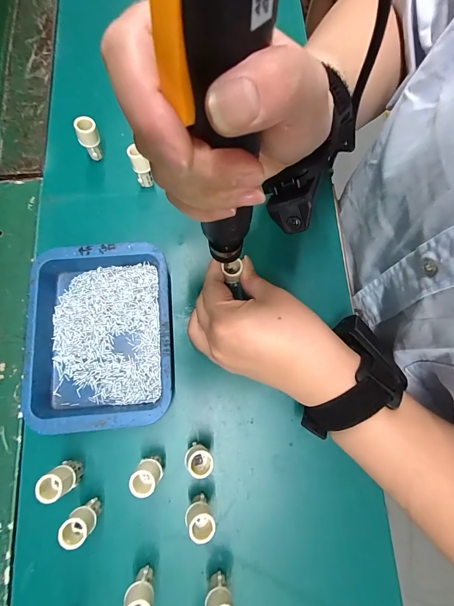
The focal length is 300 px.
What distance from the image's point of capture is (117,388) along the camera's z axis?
0.876ft

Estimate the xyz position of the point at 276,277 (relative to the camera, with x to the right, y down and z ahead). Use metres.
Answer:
(0.049, -0.025, 0.300)

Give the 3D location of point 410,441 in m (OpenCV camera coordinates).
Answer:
(0.119, 0.089, 0.196)

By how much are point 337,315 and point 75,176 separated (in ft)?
1.001

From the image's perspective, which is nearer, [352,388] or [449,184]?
[449,184]

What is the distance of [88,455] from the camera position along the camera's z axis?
25.9cm

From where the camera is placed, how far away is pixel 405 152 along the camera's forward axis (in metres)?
0.216

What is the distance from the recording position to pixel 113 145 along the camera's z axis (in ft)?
1.089

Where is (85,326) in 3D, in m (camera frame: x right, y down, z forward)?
(-0.129, 0.021, 0.276)

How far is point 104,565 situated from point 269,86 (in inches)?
13.14

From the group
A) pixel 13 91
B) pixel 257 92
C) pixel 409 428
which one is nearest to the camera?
pixel 257 92

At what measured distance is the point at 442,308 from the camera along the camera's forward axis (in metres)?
0.186

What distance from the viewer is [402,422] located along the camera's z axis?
20.1 cm

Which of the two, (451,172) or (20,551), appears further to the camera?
(20,551)

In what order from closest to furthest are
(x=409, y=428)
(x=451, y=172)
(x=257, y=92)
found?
(x=257, y=92), (x=451, y=172), (x=409, y=428)

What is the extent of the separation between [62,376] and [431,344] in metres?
0.292

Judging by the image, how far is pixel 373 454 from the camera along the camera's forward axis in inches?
8.07

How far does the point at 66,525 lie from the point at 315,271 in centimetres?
29.2

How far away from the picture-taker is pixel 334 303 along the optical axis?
0.295m

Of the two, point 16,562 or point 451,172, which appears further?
point 16,562

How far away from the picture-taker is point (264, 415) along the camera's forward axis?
0.892ft

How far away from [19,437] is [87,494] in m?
0.076

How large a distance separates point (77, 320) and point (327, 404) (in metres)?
0.223
